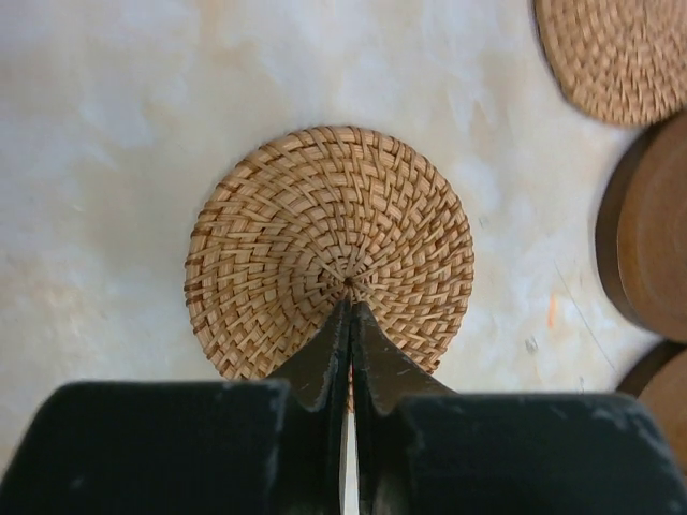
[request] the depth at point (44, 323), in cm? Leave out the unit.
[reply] 13.5
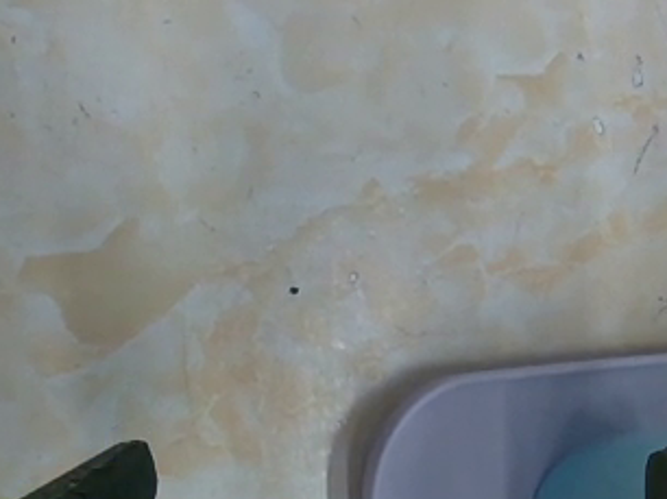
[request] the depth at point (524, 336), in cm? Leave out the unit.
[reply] 27.3
